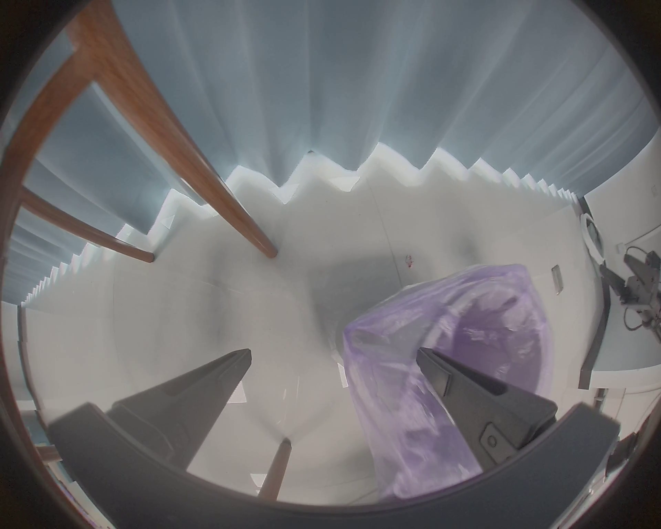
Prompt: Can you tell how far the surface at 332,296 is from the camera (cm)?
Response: 36.3 cm

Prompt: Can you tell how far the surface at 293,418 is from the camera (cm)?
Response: 29.2 cm

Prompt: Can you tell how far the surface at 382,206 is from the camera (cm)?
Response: 42.3 cm

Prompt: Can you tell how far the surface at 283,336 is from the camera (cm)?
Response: 33.7 cm

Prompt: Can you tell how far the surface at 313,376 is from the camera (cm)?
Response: 32.1 cm

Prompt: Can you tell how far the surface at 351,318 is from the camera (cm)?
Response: 35.5 cm

